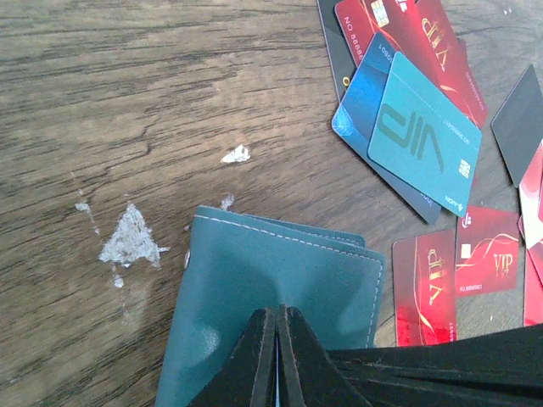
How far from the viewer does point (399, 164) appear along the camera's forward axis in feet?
0.51

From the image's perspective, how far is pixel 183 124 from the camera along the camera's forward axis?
0.10 metres

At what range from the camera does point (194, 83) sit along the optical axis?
102 mm

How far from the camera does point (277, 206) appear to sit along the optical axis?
0.12 m

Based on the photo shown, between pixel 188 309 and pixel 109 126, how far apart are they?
0.175 feet

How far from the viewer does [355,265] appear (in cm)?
11.6

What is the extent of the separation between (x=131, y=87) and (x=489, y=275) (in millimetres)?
229

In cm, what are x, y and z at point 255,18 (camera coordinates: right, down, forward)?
(-0.7, -6.5, 11.4)

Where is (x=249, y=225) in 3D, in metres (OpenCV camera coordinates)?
(-0.007, 0.006, 0.095)

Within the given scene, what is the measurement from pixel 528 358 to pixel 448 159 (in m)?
0.12

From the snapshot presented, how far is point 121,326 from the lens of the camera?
0.297 feet

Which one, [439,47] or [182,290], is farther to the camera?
[439,47]

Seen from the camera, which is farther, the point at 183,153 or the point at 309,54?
the point at 309,54

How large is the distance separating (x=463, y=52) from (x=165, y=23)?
17.4 centimetres

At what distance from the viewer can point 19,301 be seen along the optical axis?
78mm

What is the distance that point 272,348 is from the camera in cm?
7.2

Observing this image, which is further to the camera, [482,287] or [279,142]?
[482,287]

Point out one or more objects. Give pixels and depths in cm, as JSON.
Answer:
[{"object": "teal card holder", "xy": [254, 280], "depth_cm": 9.6}, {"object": "teal VIP card", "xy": [422, 140], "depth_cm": 16.4}]
